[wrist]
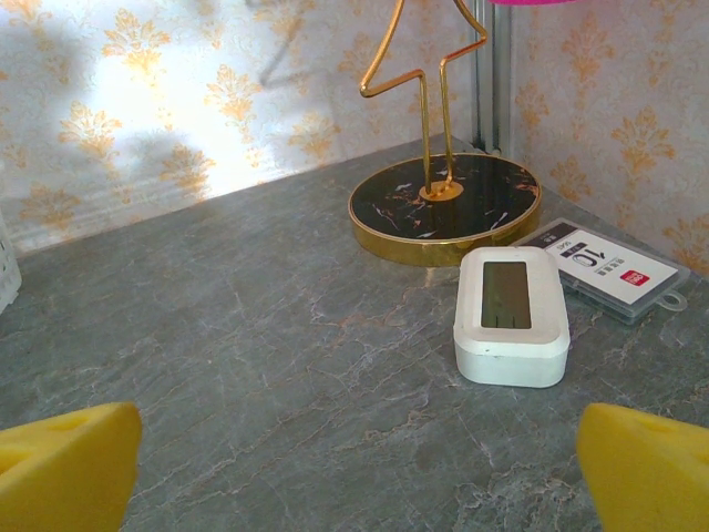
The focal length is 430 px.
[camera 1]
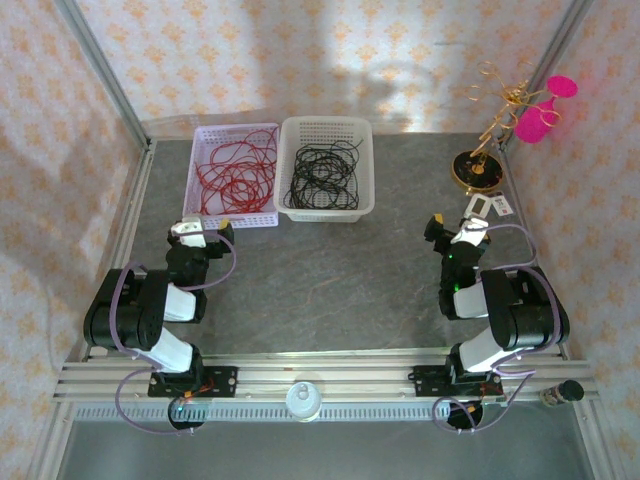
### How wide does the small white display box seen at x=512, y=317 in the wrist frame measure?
about 5.5 centimeters

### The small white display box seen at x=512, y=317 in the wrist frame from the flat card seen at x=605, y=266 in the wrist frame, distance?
about 8.4 centimeters

